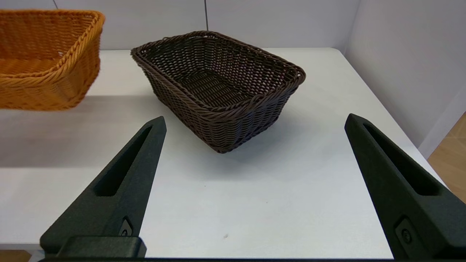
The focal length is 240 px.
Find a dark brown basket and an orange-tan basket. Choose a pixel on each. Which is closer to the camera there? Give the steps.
Dark brown basket: at (218, 83), depth ≈ 53.2 cm
Orange-tan basket: at (47, 61), depth ≈ 46.8 cm
Comparison: 46.8 < 53.2
Closer: orange-tan basket
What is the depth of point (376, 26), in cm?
53.0
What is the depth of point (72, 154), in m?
0.394
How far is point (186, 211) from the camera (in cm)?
30.7
